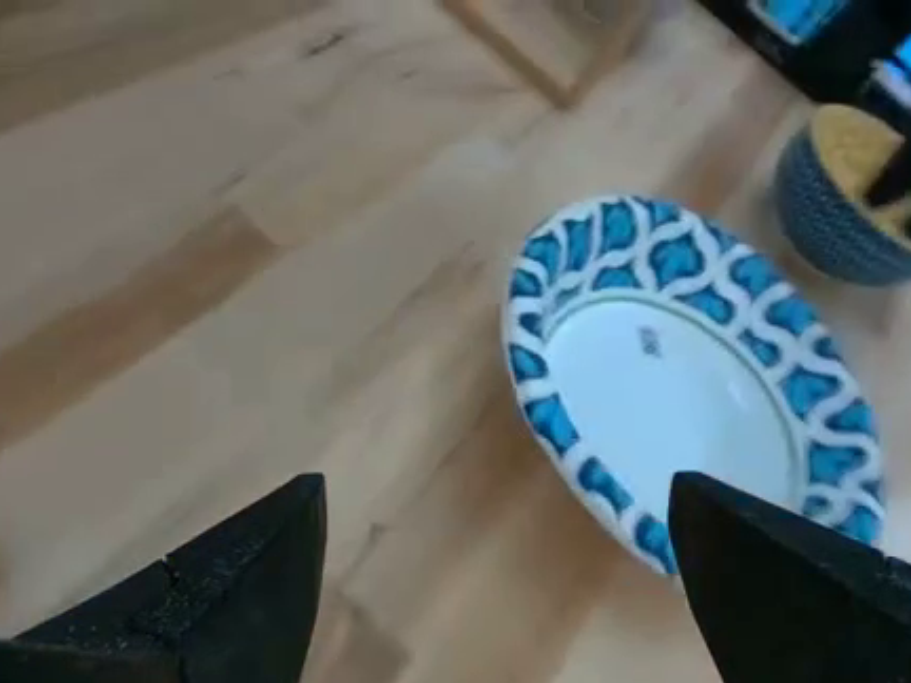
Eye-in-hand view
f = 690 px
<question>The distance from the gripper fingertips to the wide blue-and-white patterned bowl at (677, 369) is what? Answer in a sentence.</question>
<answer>The wide blue-and-white patterned bowl at (677, 369) is located 251 millimetres from the end effector's fingertips.</answer>
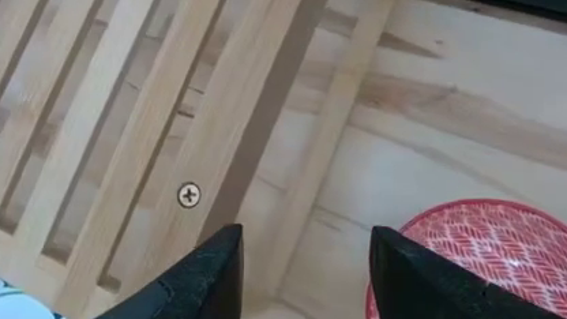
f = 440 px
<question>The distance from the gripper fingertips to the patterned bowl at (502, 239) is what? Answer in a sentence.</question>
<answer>The patterned bowl at (502, 239) is located 180 millimetres from the end effector's fingertips.</answer>
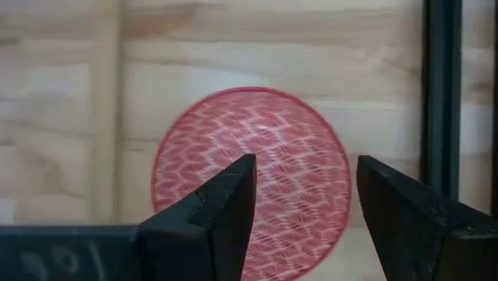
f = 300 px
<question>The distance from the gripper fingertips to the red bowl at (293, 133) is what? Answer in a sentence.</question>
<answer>The red bowl at (293, 133) is located 131 millimetres from the end effector's fingertips.</answer>
